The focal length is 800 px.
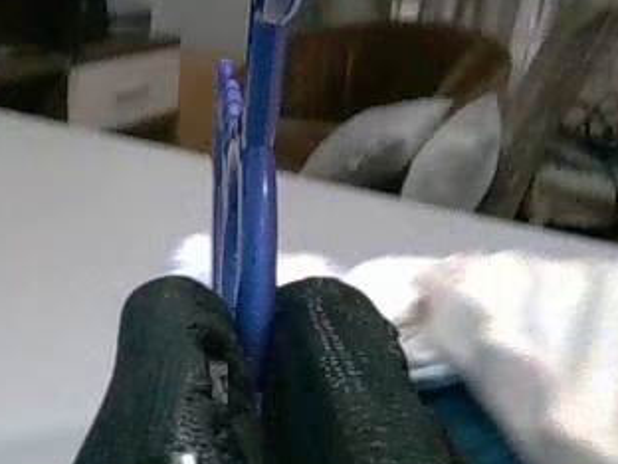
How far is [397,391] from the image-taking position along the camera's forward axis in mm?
76

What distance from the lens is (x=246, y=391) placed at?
76mm

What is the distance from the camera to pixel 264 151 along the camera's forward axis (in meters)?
0.10

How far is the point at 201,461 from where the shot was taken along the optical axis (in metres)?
0.06

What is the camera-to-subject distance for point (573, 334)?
342 millimetres

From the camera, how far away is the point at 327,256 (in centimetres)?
66.3

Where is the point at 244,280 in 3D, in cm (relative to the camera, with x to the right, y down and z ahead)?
(-0.8, 0.6, 9.3)

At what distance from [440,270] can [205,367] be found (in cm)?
28.3

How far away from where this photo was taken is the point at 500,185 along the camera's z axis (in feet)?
4.79

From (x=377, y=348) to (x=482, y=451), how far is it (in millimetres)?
219

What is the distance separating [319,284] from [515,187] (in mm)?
1413

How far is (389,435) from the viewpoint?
0.225ft

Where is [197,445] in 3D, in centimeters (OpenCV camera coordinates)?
(-0.9, 1.7, 6.3)

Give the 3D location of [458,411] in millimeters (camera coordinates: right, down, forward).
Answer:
(53, 66, 310)

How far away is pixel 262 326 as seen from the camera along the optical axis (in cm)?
9.0

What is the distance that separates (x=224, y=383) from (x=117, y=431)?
0.01 meters
